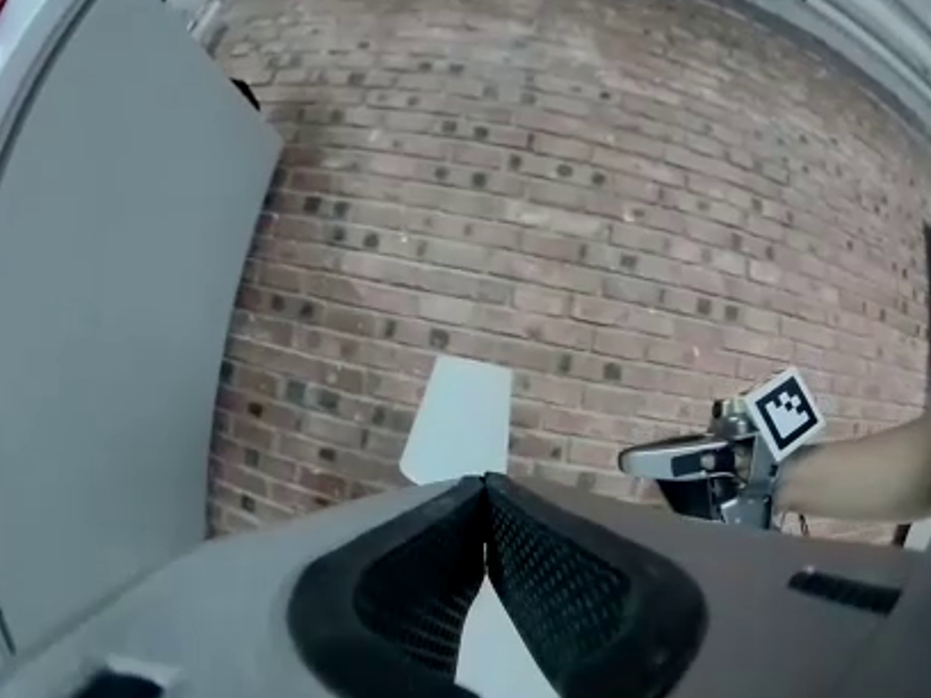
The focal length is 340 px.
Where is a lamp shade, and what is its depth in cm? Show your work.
Location: (459, 420)
Edges: (415, 418), (510, 426)
Apparent size = sqrt((510 - 415)^2 + (426 - 418)^2) = 95 px
Real size: about 13.4 cm
Depth = focal length * real size / apparent size = 340 * 13.4 / 95 = 48.0 cm
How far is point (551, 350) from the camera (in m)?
0.68
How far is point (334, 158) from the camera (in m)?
0.74
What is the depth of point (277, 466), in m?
0.67
